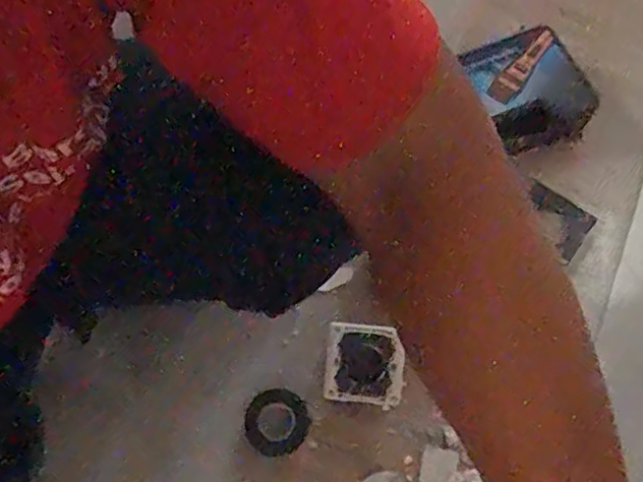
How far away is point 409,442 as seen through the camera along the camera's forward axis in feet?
2.083

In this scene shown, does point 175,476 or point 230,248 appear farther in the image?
point 175,476

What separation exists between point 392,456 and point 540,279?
420mm

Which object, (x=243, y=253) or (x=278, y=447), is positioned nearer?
(x=243, y=253)

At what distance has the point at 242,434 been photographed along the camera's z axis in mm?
652

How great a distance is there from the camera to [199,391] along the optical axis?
65.8 cm

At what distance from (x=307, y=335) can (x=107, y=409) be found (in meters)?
0.227

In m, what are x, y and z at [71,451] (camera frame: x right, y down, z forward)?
(-0.261, 0.220, 0.635)

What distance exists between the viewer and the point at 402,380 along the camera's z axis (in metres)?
0.642

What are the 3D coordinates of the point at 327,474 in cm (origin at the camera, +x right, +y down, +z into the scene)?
(0.7, 24.4, 63.6)

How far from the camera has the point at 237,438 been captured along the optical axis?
2.137 ft

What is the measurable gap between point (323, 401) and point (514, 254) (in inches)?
16.52

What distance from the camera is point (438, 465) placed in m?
0.626

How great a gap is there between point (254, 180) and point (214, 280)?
0.082m

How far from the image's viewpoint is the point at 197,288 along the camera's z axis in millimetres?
415

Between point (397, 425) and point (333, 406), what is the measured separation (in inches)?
2.74

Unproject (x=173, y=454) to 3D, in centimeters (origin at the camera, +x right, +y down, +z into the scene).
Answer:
(-15.8, 22.8, 64.9)

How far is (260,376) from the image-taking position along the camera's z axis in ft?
2.160

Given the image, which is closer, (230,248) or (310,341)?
(230,248)

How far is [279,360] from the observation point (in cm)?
65.7

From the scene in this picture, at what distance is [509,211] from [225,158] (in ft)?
0.571
